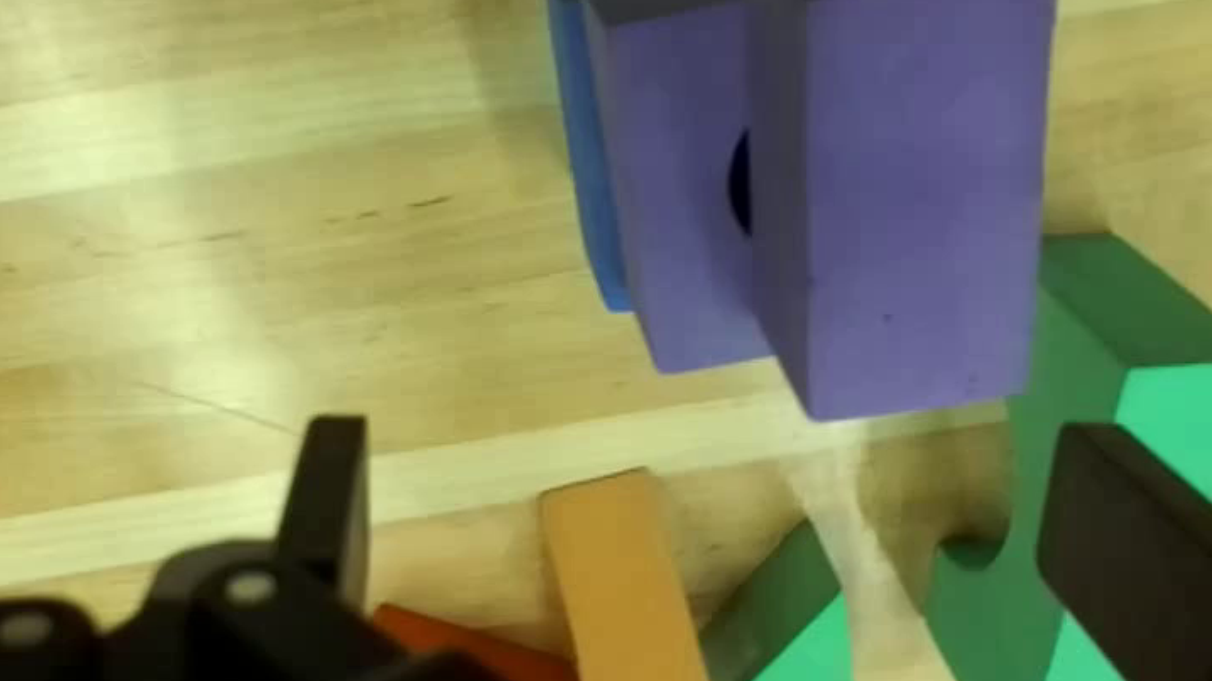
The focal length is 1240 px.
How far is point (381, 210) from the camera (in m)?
0.348
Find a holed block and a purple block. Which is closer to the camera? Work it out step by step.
Holed block: at (1146, 364), depth: about 29.9 cm
Purple block: at (898, 9), depth: about 18.2 cm
Compare the depths: 18.2 < 29.9
Closer to the camera: purple block
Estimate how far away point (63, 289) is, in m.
0.355
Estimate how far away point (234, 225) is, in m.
0.348
